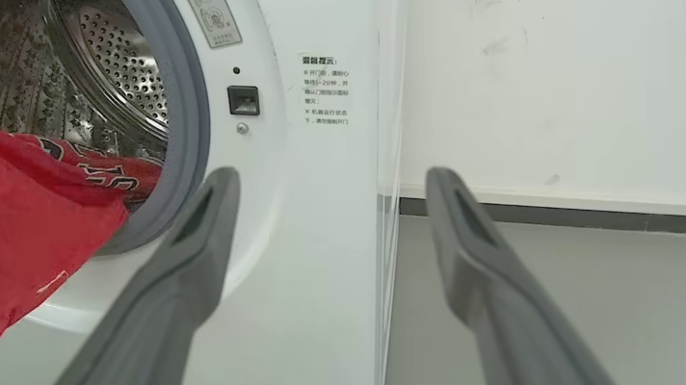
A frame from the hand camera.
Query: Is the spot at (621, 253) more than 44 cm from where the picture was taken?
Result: yes
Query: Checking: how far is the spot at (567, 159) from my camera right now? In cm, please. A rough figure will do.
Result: around 92 cm
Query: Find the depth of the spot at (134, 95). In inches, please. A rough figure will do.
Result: around 31 in
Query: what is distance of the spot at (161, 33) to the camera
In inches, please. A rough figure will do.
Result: around 12 in
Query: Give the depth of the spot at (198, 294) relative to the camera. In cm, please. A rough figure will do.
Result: around 8 cm
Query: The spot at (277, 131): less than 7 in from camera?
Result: no
